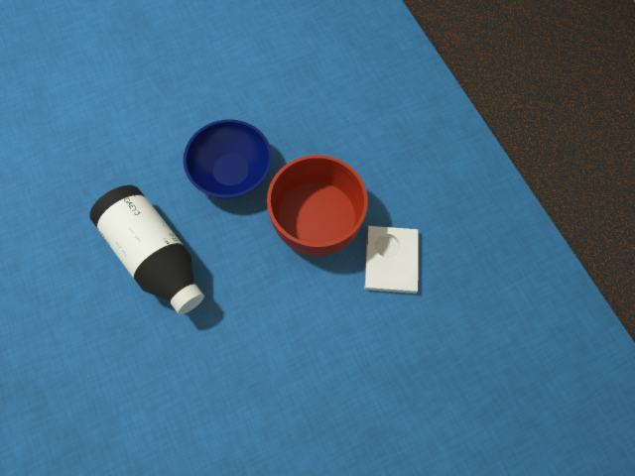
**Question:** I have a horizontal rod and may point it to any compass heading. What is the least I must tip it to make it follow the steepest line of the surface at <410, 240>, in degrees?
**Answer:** 0

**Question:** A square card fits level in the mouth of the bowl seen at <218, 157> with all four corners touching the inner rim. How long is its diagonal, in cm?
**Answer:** 8.8

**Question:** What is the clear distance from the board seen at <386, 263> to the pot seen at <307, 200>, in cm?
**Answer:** 1.0

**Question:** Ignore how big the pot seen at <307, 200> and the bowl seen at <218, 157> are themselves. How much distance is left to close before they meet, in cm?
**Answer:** 1.4

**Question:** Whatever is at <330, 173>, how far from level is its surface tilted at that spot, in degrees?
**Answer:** 83

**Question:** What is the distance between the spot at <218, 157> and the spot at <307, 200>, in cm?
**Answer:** 11.3

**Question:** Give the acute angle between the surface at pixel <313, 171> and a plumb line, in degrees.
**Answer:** 7

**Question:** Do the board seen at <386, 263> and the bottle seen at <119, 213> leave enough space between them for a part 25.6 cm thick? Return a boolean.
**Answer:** false

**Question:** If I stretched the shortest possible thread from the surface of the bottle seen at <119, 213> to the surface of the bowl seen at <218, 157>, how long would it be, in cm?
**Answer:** 4.6

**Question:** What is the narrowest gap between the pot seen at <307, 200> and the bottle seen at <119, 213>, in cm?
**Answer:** 8.7

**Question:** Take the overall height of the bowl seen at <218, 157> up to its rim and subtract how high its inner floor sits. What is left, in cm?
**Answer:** 2.8

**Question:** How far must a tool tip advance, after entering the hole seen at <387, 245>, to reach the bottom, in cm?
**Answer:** 0.8

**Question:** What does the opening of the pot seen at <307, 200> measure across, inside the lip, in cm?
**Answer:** 9.4

